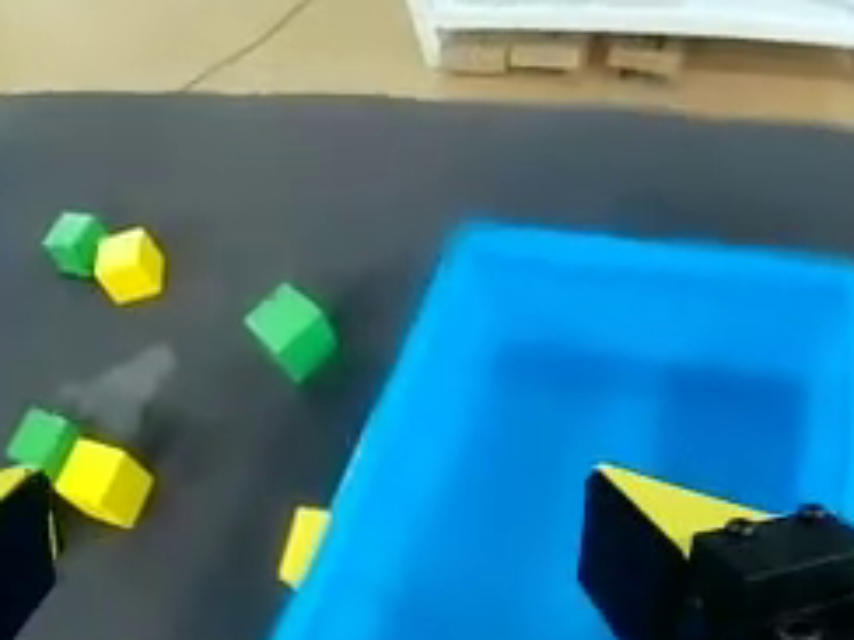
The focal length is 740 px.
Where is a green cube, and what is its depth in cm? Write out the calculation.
Pixel: (292, 323)
Opposite edges: (265, 302), (325, 361)
Span in the image = √((325 - 265)² + (361 - 302)²) = 84 px
Actual span ≈ 4.1 cm
Depth = focal length · actual span / span in the image = 740 · 4.1 / 84 = 36.1 cm
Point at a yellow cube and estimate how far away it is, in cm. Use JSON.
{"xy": [103, 480], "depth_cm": 31.8}
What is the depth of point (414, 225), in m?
0.416
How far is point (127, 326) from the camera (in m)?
0.430
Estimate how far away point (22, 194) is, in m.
0.574
